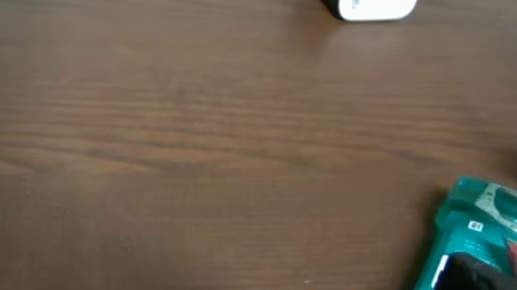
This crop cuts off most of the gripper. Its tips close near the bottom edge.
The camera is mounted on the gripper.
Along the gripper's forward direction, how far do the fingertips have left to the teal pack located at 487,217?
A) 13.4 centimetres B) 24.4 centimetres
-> A
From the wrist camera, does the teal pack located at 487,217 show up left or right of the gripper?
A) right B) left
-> A
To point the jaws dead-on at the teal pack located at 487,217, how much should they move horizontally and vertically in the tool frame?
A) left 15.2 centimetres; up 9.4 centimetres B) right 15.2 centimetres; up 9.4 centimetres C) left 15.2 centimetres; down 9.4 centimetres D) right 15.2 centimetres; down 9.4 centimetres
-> D
